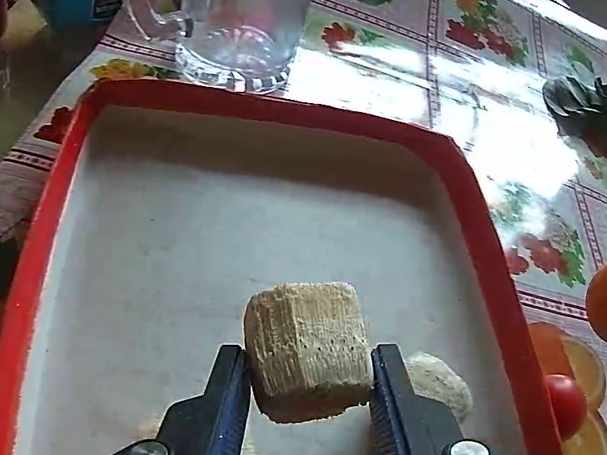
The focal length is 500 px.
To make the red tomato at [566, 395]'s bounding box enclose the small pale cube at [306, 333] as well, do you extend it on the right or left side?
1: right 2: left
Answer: 2
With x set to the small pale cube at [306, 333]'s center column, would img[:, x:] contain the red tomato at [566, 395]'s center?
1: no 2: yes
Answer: 2
